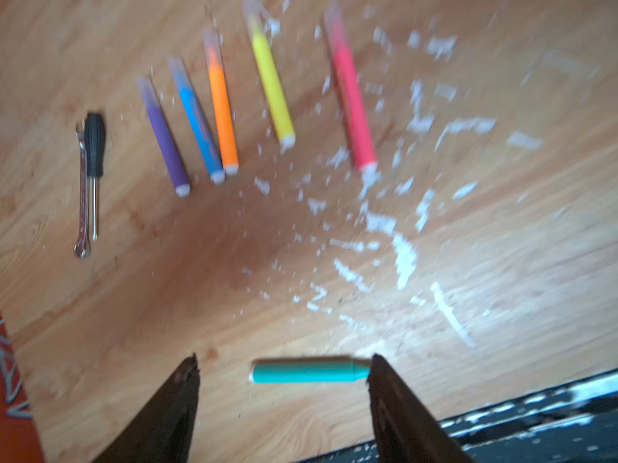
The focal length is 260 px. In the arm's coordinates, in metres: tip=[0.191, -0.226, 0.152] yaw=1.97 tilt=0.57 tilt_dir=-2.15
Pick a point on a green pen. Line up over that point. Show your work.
Green pen: at (280, 370)
Spot straight below the gripper: (331, 283)
Gap right in the picture ≈ -0.045 m
Gap up in the picture ≈ -0.076 m
Picture right, in the arm's axes = (cos(yaw), sin(yaw)) = (cos(1.97), sin(1.97)) = (-0.389, 0.921)
Picture up, in the arm's axes = (-sin(yaw), cos(yaw)) = (-0.921, -0.389)
Move = gap right · picture right + gap up · picture up = -0.045 · (-0.389, 0.921) + (-0.076) · (-0.921, -0.389) = (0.088, -0.012) m
Goal = tip + move = (0.191, -0.226) + (0.088, -0.012) = (0.279, -0.238) m
Length of the move = √(0.088² + (-0.012)²) = 0.089 m
Lined up before moving (within 0.02 m)? 0.089 ≥ 0.02, so no
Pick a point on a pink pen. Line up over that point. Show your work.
Pink pen: at (363, 151)
Spot straight below the gripper: (331, 283)
Gap right in the picture ≈ 0.027 m
Gap up in the picture ≈ 0.105 m
Picture right, in the arm's axes = (cos(yaw), sin(yaw)) = (cos(1.97), sin(1.97)) = (-0.389, 0.921)
Picture up, in the arm's axes = (-sin(yaw), cos(yaw)) = (-0.921, -0.389)
Move = gap right · picture right + gap up · picture up = 0.027 · (-0.389, 0.921) + 0.105 · (-0.921, -0.389) = (-0.107, -0.016) m
Goal = tip + move = (0.191, -0.226) + (-0.107, -0.016) = (0.084, -0.242) m
Length of the move = √((-0.107)² + (-0.016)²) = 0.108 m
Lined up before moving (within 0.02 m)? 0.108 ≥ 0.02, so no
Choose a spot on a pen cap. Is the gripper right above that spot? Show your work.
Pen cap: at (211, 41)
Spot straight below the gripper: (331, 283)
Gap right in the picture ≈ -0.118 m
Gap up in the picture ≈ 0.224 m
Picture right, in the arm's axes = (cos(yaw), sin(yaw)) = (cos(1.97), sin(1.97)) = (-0.389, 0.921)
Picture up, in the arm's axes = (-sin(yaw), cos(yaw)) = (-0.921, -0.389)
Move = gap right · picture right + gap up · picture up = -0.118 · (-0.389, 0.921) + 0.224 · (-0.921, -0.389) = (-0.160, -0.196) m
Goal = tip + move = (0.191, -0.226) + (-0.160, -0.196) = (0.031, -0.422) m
Length of the move = √((-0.160)² + (-0.196)²) = 0.253 m
Lined up (within 0.02 m)? 0.253 ≥ 0.02, so no
